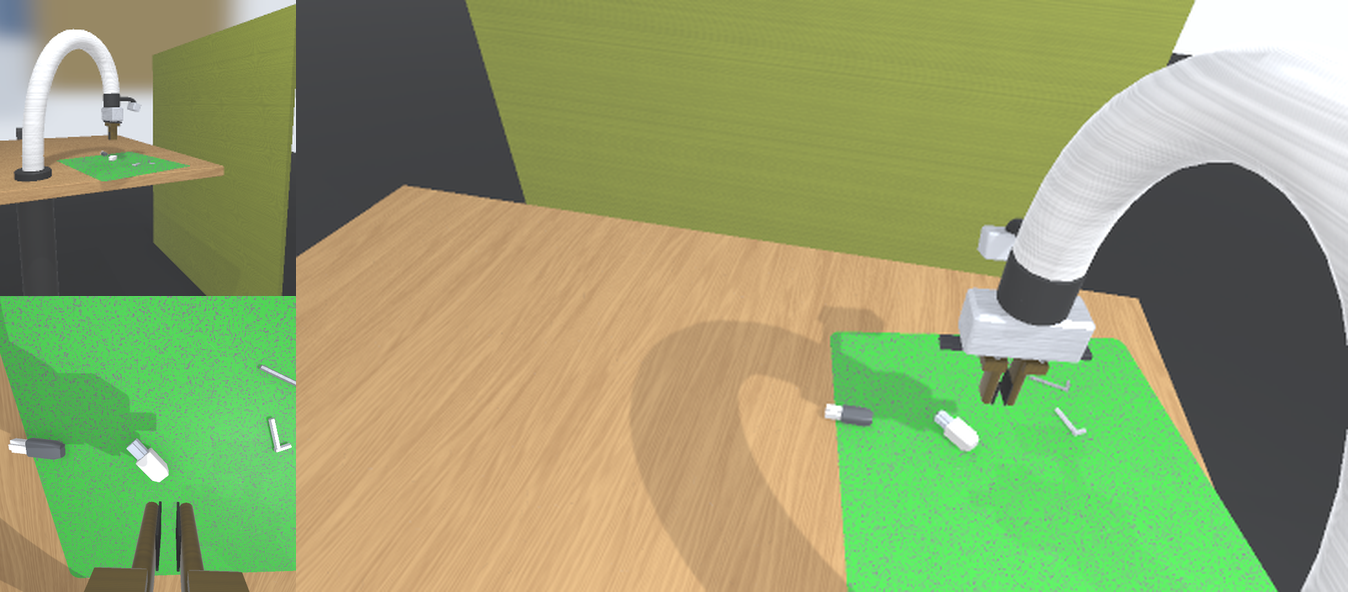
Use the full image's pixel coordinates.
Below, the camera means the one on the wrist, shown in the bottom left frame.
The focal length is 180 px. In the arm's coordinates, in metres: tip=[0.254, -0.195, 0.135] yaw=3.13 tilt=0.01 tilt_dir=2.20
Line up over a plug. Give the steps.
Plug: at (148, 461)
Spot straight below the gripper: (169, 466)
Offset right in the picture ~ -0.018 m
Offset up in the picture ~ 0.011 m
Picture right, in the arm's axes = (cos(yaw), sin(yaw)) = (cos(3.13), sin(3.13)) = (-1.000, 0.012)
Picture up, in the arm's axes = (-sin(yaw), cos(yaw)) = (-0.012, -1.000)
Move = offset right * picture right + offset up * picture up = -0.018 * (-1.000, 0.012) + 0.011 * (-0.012, -1.000) = (0.018, -0.011) m
Target = tip + move = (0.254, -0.195) + (0.018, -0.011) = (0.272, -0.206) m
Length of the move = sqrt(0.018**2 + (-0.011)**2) = 0.021 m
Lined up already (within 0.02 m)? 0.021 >= 0.02, so no
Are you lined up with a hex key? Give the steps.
Hex key: at (276, 437)
Spot straight below the gripper: (169, 466)
Offset right in the picture ~ 0.094 m
Offset up in the picture ~ 0.031 m
Picture right, in the arm's axes = (cos(yaw), sin(yaw)) = (cos(3.13), sin(3.13)) = (-1.000, 0.012)
Picture up, in the arm's axes = (-sin(yaw), cos(yaw)) = (-0.012, -1.000)
Move = offset right * picture right + offset up * picture up = 0.094 * (-1.000, 0.012) + 0.031 * (-0.012, -1.000) = (-0.094, -0.030) m
Target = tip + move = (0.254, -0.195) + (-0.094, -0.030) = (0.160, -0.225) m
Length of the move = sqrt((-0.094)**2 + (-0.030)**2) = 0.099 m
Lined up (within 0.02 m)? 0.099 >= 0.02, so no
